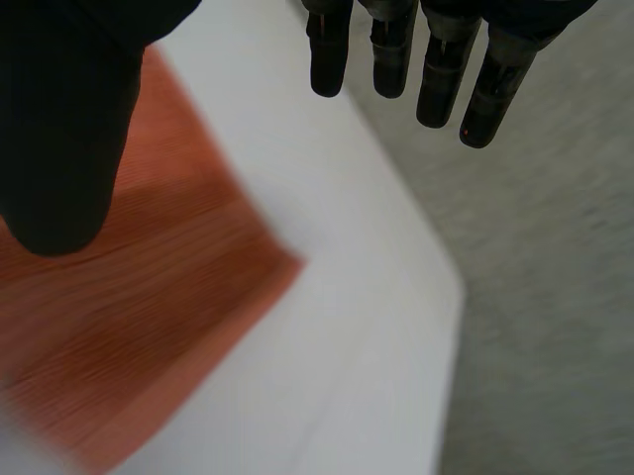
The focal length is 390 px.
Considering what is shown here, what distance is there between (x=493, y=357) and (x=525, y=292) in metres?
0.13

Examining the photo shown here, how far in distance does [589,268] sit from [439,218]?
20.2cm

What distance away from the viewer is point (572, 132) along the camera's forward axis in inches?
18.29

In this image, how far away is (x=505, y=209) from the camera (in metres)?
0.53

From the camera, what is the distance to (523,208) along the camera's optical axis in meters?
0.52

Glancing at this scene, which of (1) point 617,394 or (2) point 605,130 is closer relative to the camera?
(2) point 605,130

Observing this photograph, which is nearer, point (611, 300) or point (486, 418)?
point (611, 300)

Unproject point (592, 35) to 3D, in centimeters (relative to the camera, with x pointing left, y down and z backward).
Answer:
(-30.7, -21.9, -42.5)

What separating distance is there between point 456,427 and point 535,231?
1.311ft

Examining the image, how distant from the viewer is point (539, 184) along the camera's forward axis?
19.74 inches

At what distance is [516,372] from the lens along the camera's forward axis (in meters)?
0.61

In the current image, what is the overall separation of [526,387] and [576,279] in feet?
0.66

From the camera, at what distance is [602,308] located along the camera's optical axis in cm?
51.1

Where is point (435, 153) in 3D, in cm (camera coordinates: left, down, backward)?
(-17.4, -11.5, -55.6)

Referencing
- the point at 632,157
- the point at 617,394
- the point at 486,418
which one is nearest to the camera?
the point at 632,157

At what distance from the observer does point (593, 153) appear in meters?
0.46

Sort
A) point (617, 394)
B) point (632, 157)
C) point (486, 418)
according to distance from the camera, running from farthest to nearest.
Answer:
1. point (486, 418)
2. point (617, 394)
3. point (632, 157)

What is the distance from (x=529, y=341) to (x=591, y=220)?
0.668 ft

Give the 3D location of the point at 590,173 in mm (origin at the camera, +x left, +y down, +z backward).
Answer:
(-337, -74, -470)

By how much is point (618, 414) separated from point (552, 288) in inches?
8.13

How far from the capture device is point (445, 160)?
55.2 cm

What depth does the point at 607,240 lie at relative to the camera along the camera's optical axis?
48.4cm
